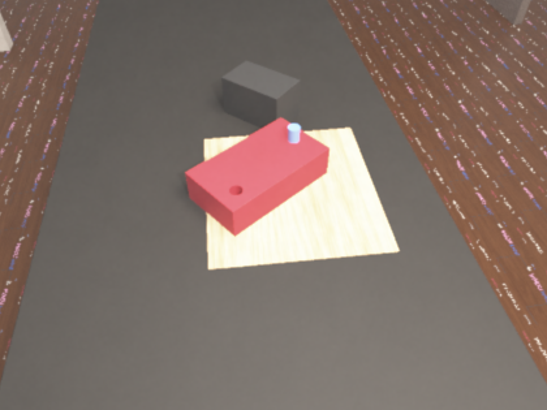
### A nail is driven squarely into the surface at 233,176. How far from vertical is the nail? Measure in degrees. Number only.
0

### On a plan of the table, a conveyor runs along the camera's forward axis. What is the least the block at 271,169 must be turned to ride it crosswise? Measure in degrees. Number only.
44

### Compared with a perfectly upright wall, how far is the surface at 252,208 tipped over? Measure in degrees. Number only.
1

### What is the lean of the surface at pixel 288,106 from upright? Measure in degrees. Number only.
0

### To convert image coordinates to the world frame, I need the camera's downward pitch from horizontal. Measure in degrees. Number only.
46

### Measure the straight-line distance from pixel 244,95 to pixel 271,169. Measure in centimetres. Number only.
18

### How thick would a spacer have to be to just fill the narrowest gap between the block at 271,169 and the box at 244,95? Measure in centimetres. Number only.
2

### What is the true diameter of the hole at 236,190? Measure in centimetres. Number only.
2

